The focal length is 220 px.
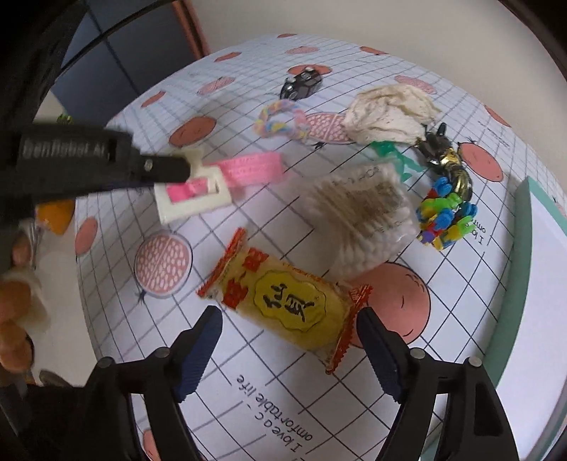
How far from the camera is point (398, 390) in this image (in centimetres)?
5.8

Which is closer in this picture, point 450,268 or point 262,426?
point 262,426

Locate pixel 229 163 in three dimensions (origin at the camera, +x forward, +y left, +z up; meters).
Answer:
(0.163, 0.047, 0.070)

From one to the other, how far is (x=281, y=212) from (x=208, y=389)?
144 mm

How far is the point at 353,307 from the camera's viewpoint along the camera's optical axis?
122 millimetres

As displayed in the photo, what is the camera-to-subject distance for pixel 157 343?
141 millimetres

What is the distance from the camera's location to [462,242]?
135 millimetres

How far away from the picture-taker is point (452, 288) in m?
0.125

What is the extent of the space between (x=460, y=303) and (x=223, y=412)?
18.7 centimetres

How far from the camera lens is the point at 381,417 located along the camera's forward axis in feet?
0.332

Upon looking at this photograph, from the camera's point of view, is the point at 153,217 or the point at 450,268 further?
the point at 153,217

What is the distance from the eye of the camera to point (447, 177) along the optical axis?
0.128m

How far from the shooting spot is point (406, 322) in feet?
0.404

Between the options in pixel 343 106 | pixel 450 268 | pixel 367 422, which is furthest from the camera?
pixel 343 106

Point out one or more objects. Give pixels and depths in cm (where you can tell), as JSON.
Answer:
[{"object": "green-rimmed tray", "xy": [514, 284]}, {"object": "yellow snack packet", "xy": [284, 301], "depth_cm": 11.8}, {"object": "dark gold toy", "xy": [447, 160], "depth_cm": 13.6}, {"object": "pink clip", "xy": [252, 168], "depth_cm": 16.7}]

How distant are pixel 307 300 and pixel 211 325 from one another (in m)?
0.052

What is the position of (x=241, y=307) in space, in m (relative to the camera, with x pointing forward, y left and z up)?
(0.124, 0.027, -0.034)

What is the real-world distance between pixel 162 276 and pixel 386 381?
175mm
